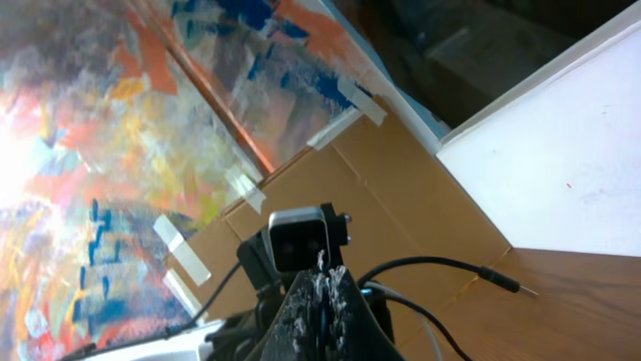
From the viewpoint of this photo, the point at [30, 72] is 100.6 centimetres away.
From the viewpoint of this photo, the point at [391, 22] is 93.1 centimetres away.
From the viewpoint of this photo, the point at [171, 42] is 104.7 centimetres away.
From the viewpoint of this photo, the point at [535, 141] is 63.3 centimetres away.
